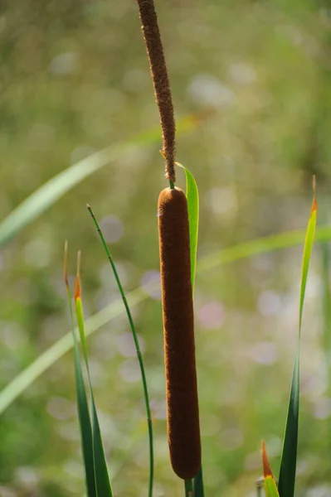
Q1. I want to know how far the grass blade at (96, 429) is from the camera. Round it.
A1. 24 in

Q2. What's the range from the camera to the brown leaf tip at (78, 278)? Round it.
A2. 25 in

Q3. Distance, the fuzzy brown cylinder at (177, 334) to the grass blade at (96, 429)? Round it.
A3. 3 in

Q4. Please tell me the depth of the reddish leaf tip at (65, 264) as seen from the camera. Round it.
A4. 27 in

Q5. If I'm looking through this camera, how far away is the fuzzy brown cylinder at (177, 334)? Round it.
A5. 23 in

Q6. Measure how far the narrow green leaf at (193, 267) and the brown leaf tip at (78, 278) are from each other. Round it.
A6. 3 in

